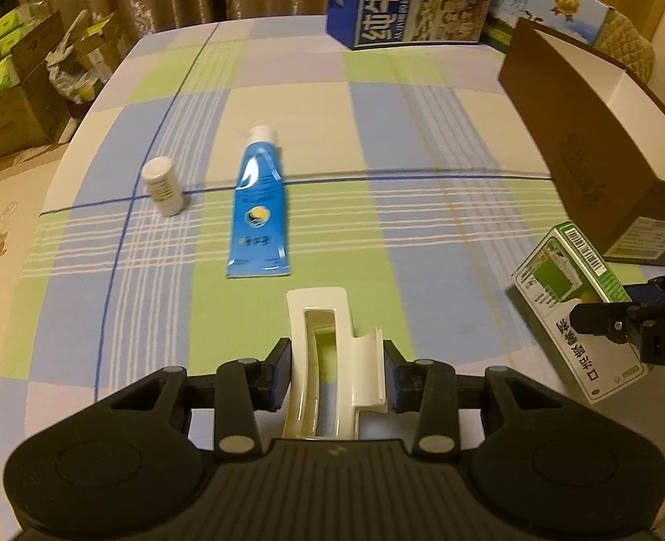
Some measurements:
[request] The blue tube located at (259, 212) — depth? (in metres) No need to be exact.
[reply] 0.26 metres, roughly.
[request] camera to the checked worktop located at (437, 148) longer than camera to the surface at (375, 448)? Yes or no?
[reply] Yes.
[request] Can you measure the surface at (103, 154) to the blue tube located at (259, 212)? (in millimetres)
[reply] 218 millimetres
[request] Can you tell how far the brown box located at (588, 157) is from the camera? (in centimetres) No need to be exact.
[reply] It's 25 centimetres away.
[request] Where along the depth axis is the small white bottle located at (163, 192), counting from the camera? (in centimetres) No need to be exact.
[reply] I'd say 24 centimetres.
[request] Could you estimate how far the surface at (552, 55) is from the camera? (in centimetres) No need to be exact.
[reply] Somewhere near 28 centimetres.
